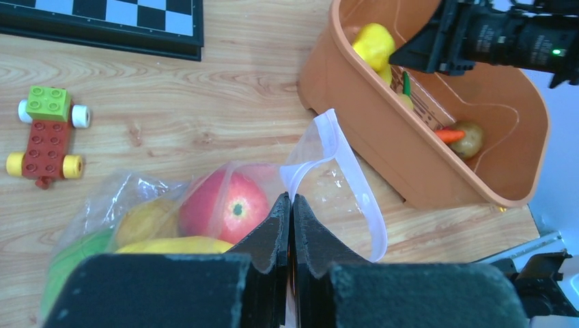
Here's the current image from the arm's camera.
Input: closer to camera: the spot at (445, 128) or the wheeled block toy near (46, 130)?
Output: the wheeled block toy near (46, 130)
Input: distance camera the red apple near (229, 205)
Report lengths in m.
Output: ~0.245m
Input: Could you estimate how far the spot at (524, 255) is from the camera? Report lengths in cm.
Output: ~61.2cm
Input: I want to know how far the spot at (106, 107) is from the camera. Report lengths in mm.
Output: ~380mm
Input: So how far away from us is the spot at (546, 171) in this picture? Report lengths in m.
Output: ~0.692m
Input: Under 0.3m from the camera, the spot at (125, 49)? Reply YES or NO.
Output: NO
